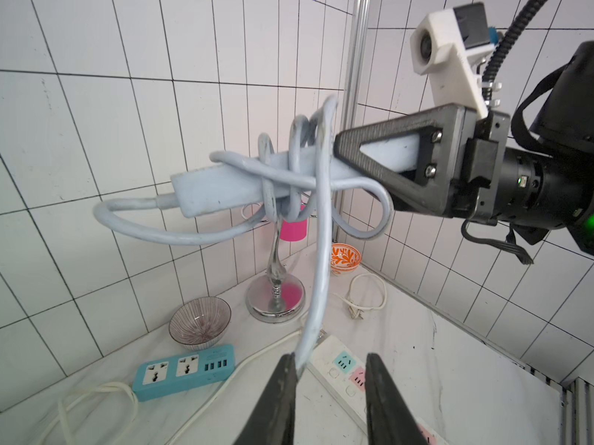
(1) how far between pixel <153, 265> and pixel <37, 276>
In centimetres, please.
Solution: approx. 15.4 cm
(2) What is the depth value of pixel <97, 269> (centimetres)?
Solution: approx. 47.3 cm
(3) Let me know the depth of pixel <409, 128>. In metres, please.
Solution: approx. 0.153 m
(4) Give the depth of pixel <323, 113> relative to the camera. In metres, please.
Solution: approx. 0.146 m
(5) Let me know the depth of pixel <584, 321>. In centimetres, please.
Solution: approx. 44.2 cm
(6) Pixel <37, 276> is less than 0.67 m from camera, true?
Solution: yes
